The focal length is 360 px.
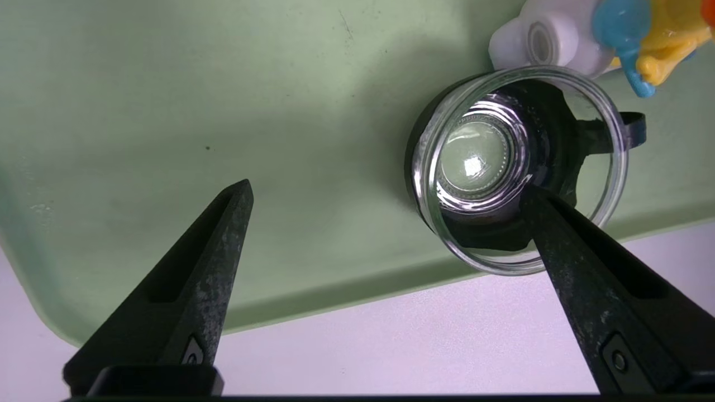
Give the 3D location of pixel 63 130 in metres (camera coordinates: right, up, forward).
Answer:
(-0.124, 0.031, 0.151)

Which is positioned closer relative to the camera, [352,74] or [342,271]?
[352,74]

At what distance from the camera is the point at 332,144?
16.6 cm

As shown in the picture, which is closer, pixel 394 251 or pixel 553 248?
pixel 553 248

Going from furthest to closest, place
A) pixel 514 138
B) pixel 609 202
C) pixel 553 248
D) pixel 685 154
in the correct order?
pixel 685 154
pixel 514 138
pixel 609 202
pixel 553 248

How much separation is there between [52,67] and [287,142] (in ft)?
0.319

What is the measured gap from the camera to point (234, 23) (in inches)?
5.81

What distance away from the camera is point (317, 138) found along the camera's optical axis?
16.5 cm

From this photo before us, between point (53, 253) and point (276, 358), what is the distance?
11.7 centimetres

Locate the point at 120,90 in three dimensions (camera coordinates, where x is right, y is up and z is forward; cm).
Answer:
(-9.9, 4.7, 14.9)

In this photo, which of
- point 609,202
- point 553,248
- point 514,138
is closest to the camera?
point 553,248

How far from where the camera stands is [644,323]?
0.068 metres

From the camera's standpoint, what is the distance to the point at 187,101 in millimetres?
154

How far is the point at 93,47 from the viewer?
0.144m

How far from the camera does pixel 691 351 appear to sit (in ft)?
0.208

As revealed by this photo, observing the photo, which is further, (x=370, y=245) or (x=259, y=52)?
(x=370, y=245)

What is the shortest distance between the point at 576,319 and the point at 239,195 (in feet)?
0.325

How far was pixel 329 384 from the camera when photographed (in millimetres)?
204

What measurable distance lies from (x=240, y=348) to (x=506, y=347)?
15.3 cm

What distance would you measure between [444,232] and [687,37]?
10.1cm

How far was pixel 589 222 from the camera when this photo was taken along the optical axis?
0.097m

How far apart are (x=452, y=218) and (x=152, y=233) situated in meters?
0.141

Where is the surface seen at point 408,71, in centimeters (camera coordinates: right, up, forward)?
(2.3, 5.9, 16.1)
